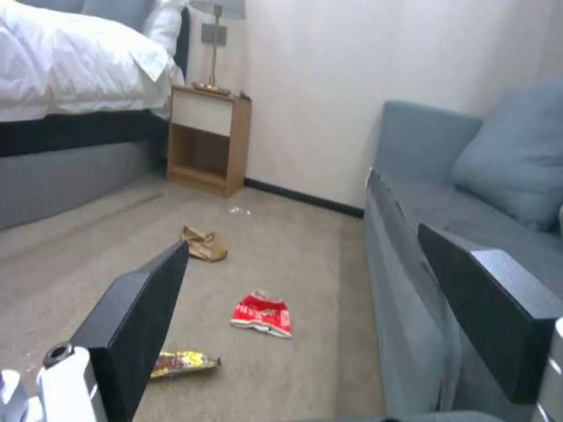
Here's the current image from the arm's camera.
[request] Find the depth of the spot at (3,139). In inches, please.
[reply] 35.8 in
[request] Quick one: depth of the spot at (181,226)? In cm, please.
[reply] 125.8 cm
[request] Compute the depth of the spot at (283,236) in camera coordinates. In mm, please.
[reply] 1392 mm
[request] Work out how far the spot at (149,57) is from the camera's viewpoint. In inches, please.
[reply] 54.7 in
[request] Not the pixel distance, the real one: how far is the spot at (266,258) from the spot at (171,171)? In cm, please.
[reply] 90.9 cm
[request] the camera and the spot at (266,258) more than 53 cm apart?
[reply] yes
